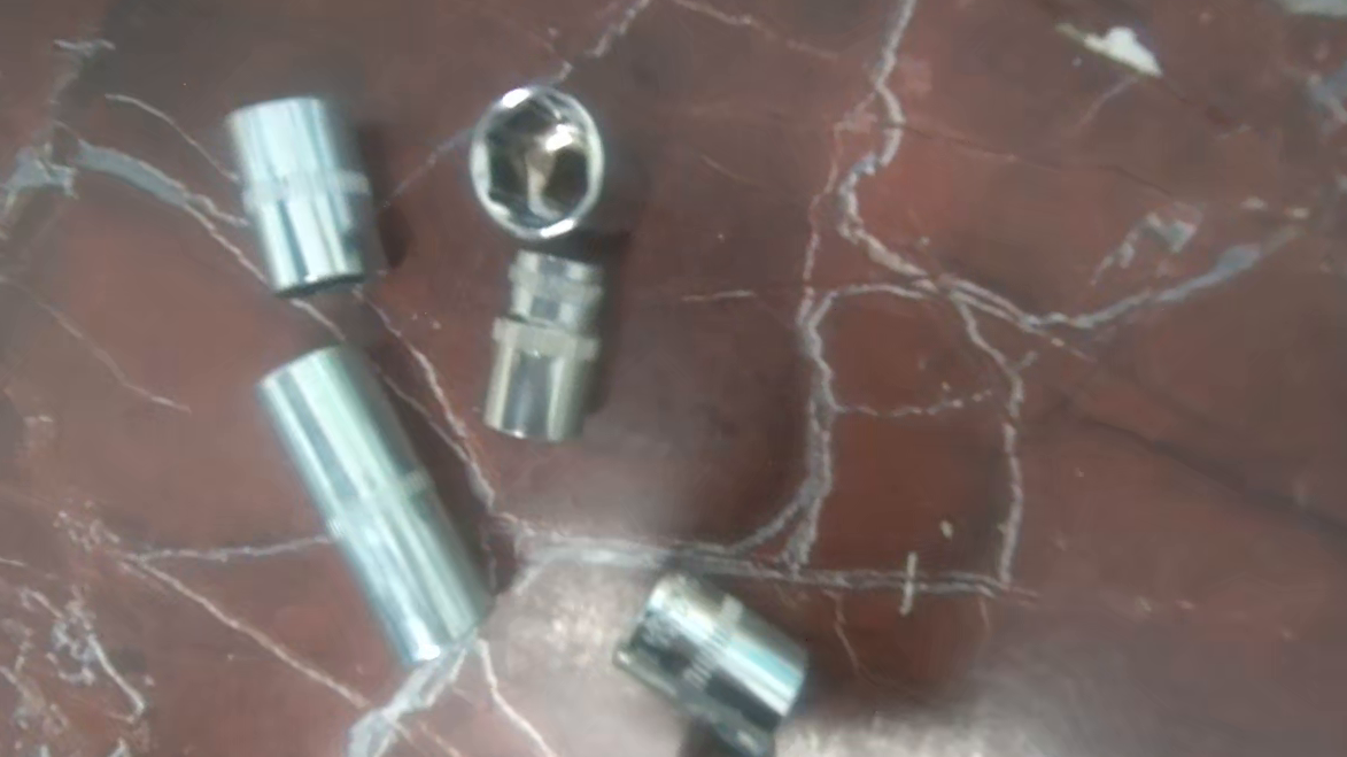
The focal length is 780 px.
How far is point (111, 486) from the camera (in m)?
0.143
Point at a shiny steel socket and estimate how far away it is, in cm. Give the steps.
Position in the image: (328, 404)
Endpoints: (302, 357), (455, 646)
Apparent size = √((455 - 302)² + (646 - 357)²) = 327 px
Actual size ≈ 4.7 cm
Distance from the camera = focal length × actual size / apparent size = 780 × 4.7 / 327 = 11.2 cm
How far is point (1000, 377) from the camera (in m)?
0.118
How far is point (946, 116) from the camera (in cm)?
11.4
